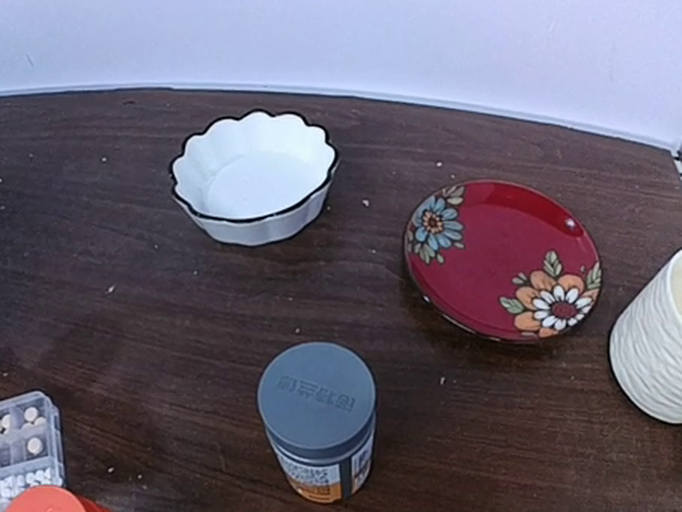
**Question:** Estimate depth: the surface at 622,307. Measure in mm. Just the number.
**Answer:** 365

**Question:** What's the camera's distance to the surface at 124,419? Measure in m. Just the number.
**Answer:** 0.315

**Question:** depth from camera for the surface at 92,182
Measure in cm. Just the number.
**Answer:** 47.1

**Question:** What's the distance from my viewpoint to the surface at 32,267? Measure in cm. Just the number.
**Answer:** 40.3

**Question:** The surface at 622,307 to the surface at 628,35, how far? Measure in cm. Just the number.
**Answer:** 29.2

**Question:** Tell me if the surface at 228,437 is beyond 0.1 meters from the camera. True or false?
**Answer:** True.

